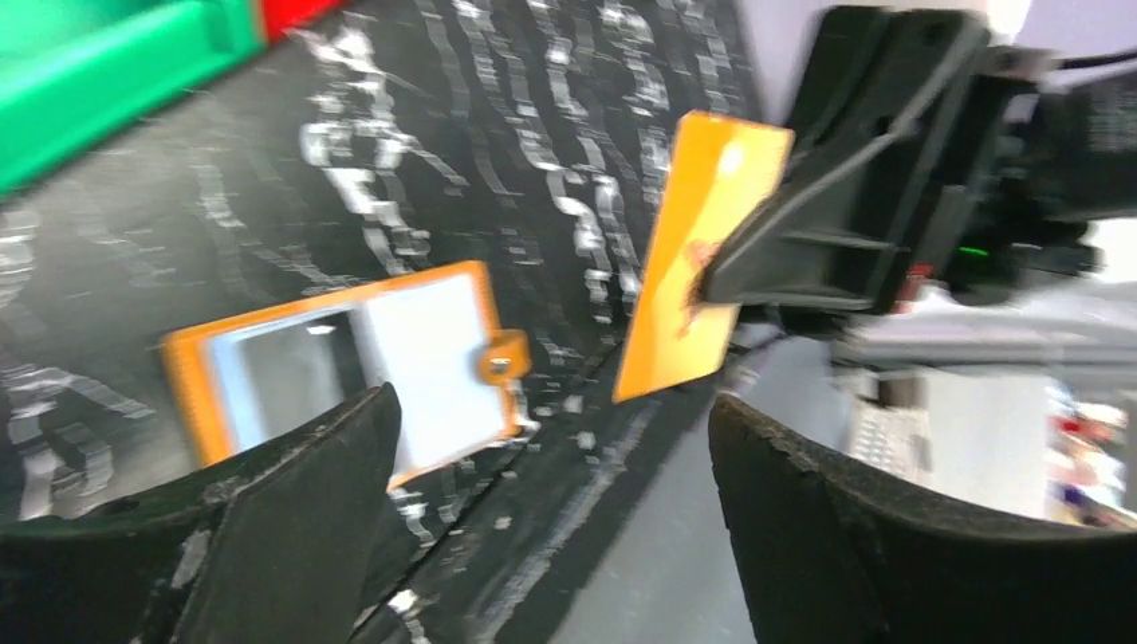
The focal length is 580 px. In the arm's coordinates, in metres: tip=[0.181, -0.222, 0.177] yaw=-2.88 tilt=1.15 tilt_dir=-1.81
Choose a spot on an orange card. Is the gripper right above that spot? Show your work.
Orange card: pixel (696, 255)
Going straight down, the gripper lands at: (295, 378)
Offset right in the picture ~ 0.048 m
Offset up in the picture ~ 0.041 m
Picture right, in the arm's axes = (cos(yaw), sin(yaw)) = (cos(-2.88), sin(-2.88)) = (-0.966, -0.259)
Picture up, in the arm's axes = (-sin(yaw), cos(yaw)) = (0.259, -0.966)
Move = offset right * picture right + offset up * picture up = 0.048 * (-0.966, -0.259) + 0.041 * (0.259, -0.966) = (-0.036, -0.052) m
Target = tip + move = (0.181, -0.222) + (-0.036, -0.052) = (0.145, -0.274) m
Length of the move = sqrt((-0.036)**2 + (-0.052)**2) = 0.063 m
Lined up (within 0.02 m)? 0.063 >= 0.02, so no
